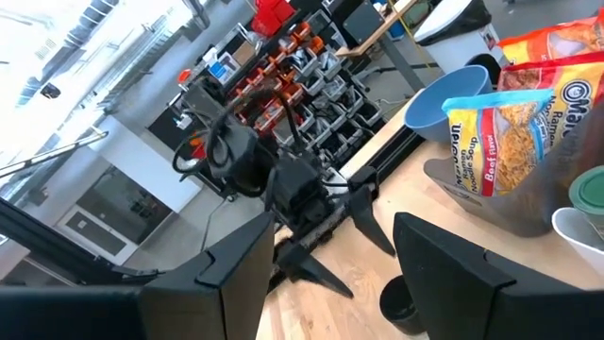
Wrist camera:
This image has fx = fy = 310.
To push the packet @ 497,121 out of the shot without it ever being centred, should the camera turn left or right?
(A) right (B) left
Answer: (B) left
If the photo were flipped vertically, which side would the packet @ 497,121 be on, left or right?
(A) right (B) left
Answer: (A) right
